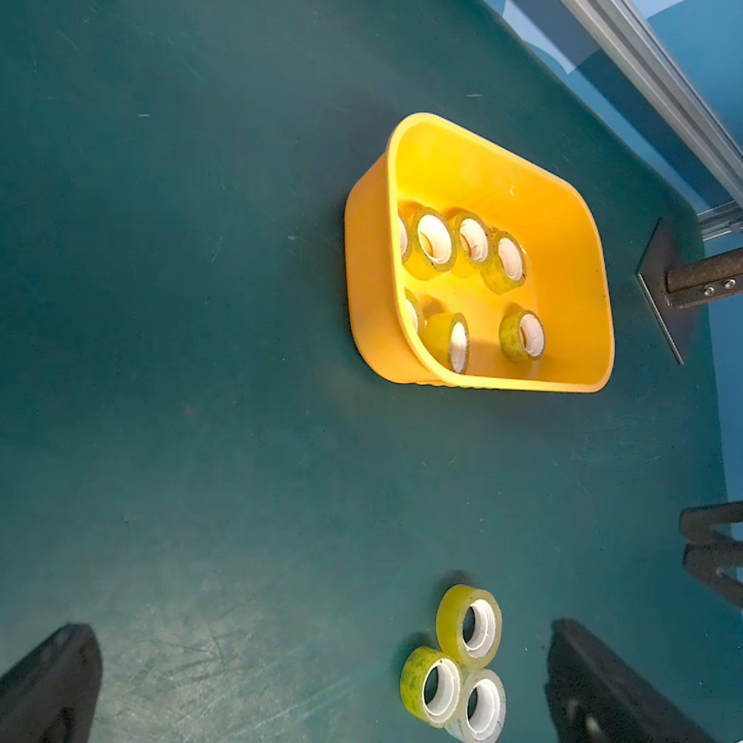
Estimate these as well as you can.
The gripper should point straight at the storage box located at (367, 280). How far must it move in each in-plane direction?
right 2.6 cm; up 0.4 cm
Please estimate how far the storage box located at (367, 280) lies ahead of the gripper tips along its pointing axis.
20.4 cm
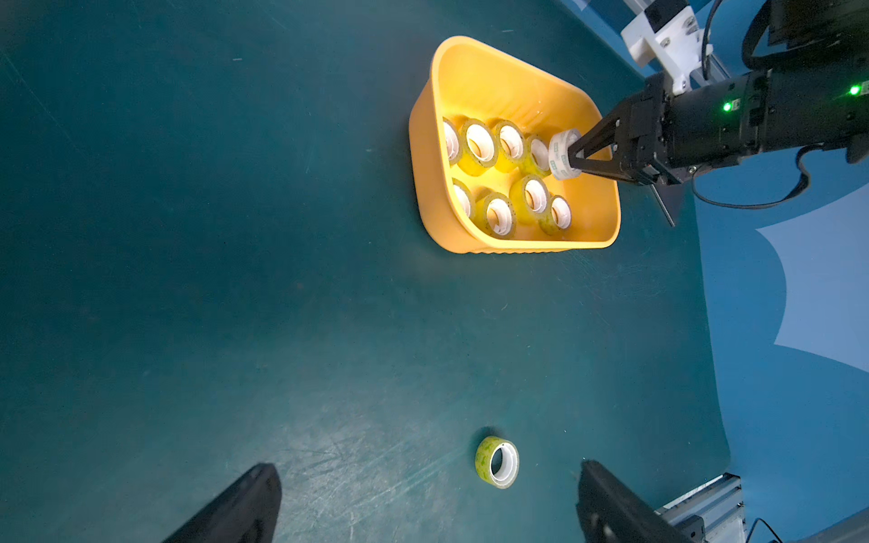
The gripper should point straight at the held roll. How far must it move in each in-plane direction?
right 14.5 cm; up 6.4 cm
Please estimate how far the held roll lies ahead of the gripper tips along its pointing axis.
29.5 cm
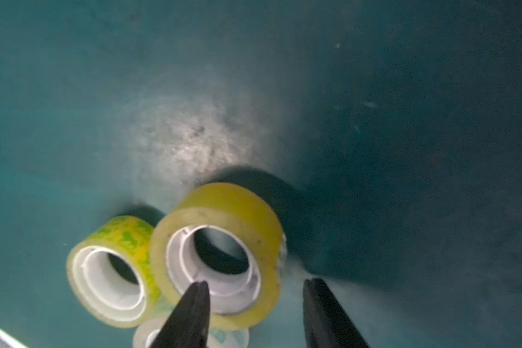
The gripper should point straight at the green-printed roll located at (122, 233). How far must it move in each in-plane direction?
left 5.3 cm; up 1.1 cm
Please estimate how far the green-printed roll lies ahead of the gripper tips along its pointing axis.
2.2 cm
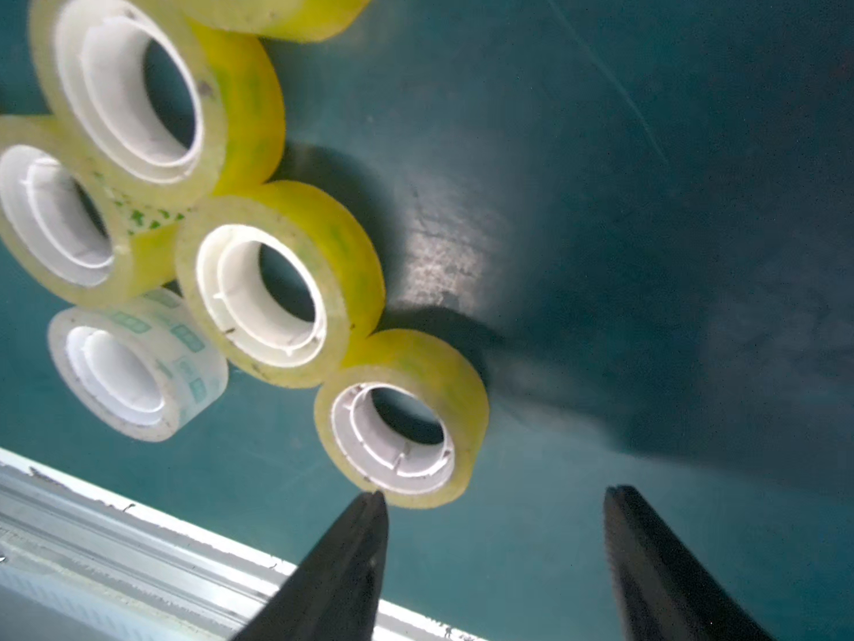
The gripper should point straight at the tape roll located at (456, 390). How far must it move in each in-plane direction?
left 0.8 cm; up 2.5 cm
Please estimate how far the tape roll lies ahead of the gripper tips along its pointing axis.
1.8 cm
